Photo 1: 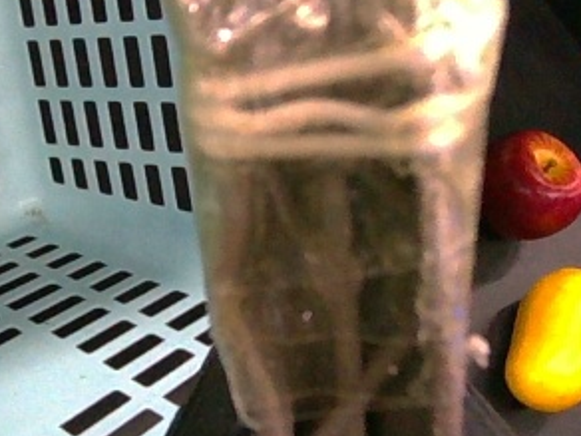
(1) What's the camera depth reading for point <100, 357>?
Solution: 278 mm, roughly.
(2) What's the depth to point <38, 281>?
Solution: Approximately 322 mm.
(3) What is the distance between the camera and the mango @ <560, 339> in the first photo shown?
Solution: 549 mm.
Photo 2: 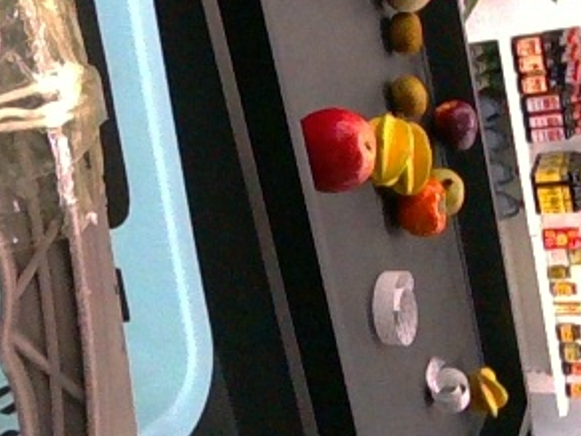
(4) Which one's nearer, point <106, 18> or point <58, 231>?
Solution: Point <58, 231> is nearer the lens.
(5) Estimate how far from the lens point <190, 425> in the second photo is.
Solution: Its depth is about 349 mm.
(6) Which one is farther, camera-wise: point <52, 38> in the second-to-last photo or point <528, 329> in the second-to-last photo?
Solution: It would be point <528, 329> in the second-to-last photo.
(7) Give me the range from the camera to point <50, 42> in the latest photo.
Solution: I'd estimate 99 mm.
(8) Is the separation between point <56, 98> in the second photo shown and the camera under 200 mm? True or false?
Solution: True.
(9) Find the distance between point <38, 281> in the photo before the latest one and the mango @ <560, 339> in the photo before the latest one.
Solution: Around 365 mm.
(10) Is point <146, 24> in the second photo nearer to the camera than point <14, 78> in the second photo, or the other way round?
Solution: Point <14, 78> in the second photo is closer.
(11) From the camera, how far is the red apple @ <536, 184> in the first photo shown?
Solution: Depth: 585 mm.
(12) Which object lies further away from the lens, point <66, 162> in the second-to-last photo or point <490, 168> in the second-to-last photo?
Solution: Point <490, 168> in the second-to-last photo is more distant.
